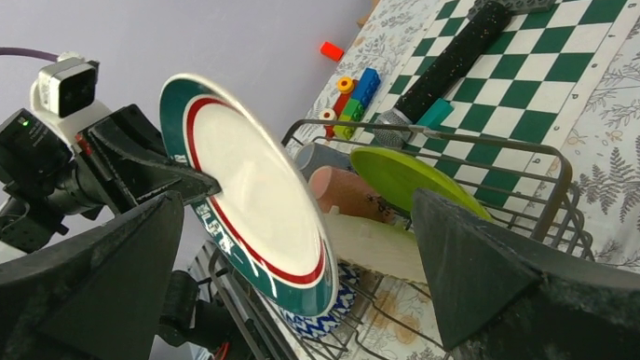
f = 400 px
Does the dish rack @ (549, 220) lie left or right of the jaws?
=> right
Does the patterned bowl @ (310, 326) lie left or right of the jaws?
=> right
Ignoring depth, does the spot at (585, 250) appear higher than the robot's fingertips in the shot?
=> no
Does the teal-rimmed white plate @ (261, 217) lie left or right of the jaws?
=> left
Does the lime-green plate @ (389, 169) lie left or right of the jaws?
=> right
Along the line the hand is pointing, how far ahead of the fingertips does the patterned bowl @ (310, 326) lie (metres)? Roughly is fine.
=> 0.05 metres
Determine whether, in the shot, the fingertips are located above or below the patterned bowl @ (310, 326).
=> above
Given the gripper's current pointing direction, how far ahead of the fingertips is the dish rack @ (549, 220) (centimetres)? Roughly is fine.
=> 3 centimetres
